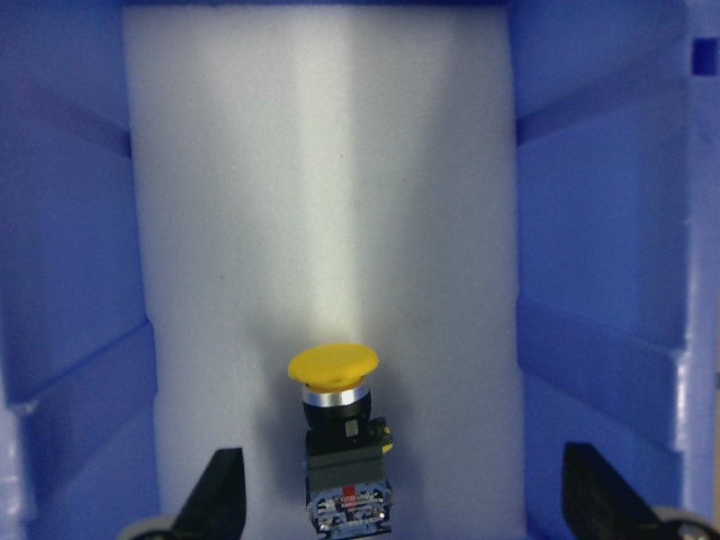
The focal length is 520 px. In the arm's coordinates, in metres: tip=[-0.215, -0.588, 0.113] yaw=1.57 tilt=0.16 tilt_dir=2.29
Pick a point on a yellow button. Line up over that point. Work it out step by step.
Yellow button: at (331, 368)
Spot straight below the gripper: (373, 405)
Offset right in the picture ≈ -0.018 m
Offset up in the picture ≈ 0.017 m
Picture right, in the arm's axes = (cos(yaw), sin(yaw)) = (cos(1.57), sin(1.57)) = (0.001, 1.000)
Picture up, in the arm's axes = (-sin(yaw), cos(yaw)) = (-1.000, 0.001)
Move = offset right · picture right + offset up · picture up = -0.018 · (0.001, 1.000) + 0.017 · (-1.000, 0.001) = (-0.017, -0.018) m
New position = tip + move = (-0.215, -0.588) + (-0.017, -0.018) = (-0.232, -0.606) m
Distance to move = √((-0.017)² + (-0.018)²) = 0.025 m
Already lined up (within 0.02 m)? 0.025 ≥ 0.02, so no
